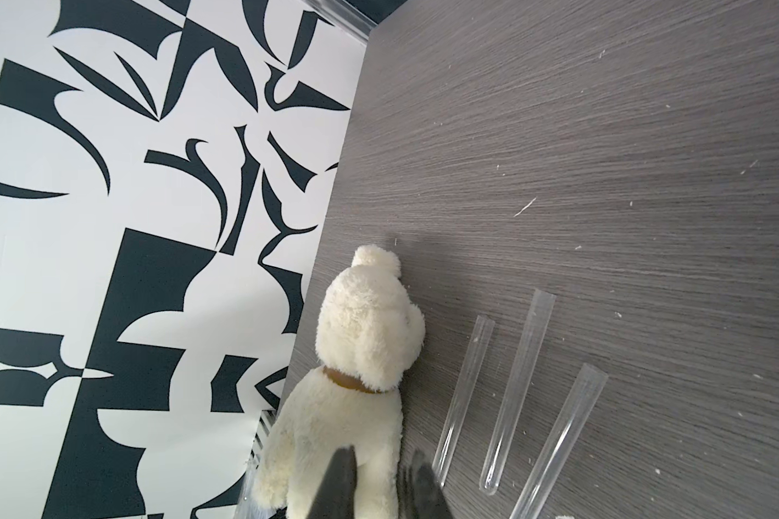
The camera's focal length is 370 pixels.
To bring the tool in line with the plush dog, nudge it left.
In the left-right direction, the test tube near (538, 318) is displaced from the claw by eleven centimetres right.
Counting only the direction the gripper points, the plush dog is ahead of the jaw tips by eighteen centimetres.
